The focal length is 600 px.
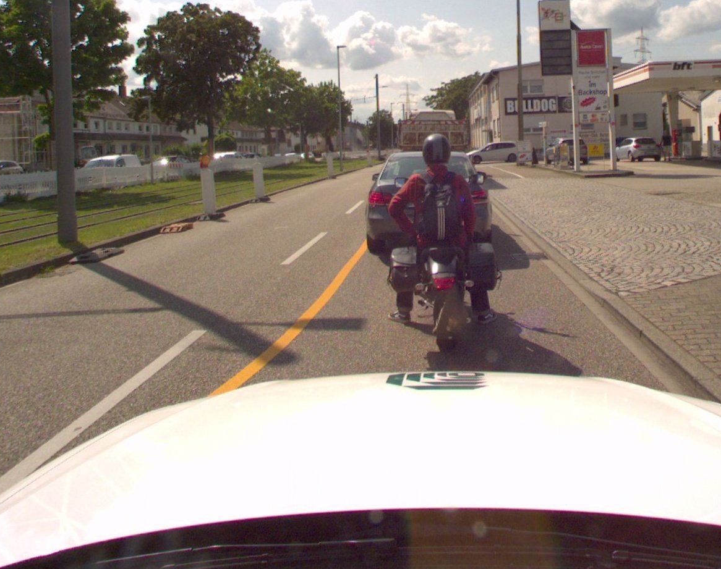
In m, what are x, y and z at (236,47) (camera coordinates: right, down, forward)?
(-8.83, -16.54, 41.29)

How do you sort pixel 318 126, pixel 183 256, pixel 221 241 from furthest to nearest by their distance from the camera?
pixel 318 126 → pixel 221 241 → pixel 183 256

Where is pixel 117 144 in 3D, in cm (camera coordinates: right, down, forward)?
(-2553, -1490, 6527)

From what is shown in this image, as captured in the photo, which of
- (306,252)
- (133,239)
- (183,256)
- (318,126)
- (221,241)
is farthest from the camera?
(318,126)

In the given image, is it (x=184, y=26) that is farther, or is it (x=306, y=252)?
(x=184, y=26)

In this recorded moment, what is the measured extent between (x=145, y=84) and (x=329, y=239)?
36.2 meters

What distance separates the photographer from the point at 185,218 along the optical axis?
14368 millimetres

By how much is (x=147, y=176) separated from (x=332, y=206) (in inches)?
785

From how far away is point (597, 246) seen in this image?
27.3 ft

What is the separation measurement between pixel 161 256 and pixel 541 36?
64.0 ft

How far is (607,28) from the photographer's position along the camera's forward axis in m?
22.7

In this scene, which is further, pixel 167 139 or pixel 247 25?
pixel 167 139

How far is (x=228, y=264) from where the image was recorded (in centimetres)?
876

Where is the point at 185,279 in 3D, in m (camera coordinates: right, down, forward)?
(-2.10, -0.12, 7.81)

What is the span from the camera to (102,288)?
770cm

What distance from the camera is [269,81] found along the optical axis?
5444 cm

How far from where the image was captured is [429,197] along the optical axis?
4.61 m

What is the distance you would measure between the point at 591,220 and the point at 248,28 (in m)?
34.9

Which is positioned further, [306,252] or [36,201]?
[36,201]

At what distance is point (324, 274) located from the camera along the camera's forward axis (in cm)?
759

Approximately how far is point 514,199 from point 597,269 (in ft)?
29.1

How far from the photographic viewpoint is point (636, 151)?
32887 millimetres

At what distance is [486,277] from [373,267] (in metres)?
3.54
